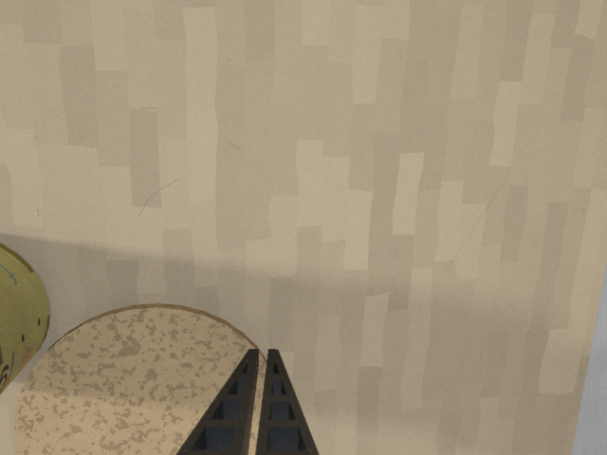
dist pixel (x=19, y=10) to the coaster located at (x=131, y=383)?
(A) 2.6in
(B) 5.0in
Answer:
B
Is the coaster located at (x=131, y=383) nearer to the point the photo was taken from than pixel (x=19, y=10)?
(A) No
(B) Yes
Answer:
A
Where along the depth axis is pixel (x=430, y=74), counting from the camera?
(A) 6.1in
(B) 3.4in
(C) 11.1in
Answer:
A
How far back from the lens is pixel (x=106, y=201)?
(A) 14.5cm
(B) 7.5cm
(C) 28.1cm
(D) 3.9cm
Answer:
A
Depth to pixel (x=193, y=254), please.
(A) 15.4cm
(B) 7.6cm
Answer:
A
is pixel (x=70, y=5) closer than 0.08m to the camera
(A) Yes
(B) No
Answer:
B
